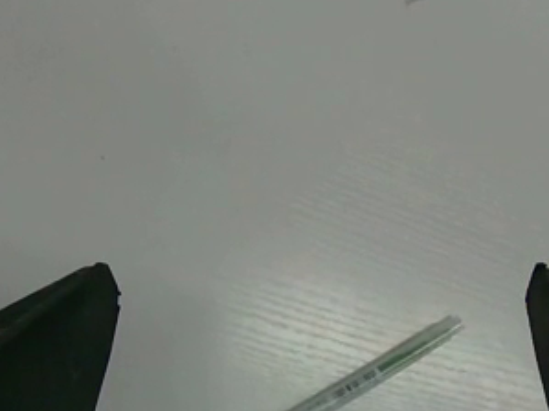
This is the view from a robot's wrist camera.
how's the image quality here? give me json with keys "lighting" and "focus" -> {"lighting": "dim, with a soft glare on the surface", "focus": "slightly soft"}
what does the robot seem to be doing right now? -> it looks like the open gripper is over the surface, maybe about to pick up the thin clear stick-like item.
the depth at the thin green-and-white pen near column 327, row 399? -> ~35.3 centimetres.
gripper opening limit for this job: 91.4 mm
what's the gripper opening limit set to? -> 91.4 mm
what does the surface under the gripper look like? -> it's a pale grey-white, mostly bare surface with faint wood-grain streaks showing in the glare.
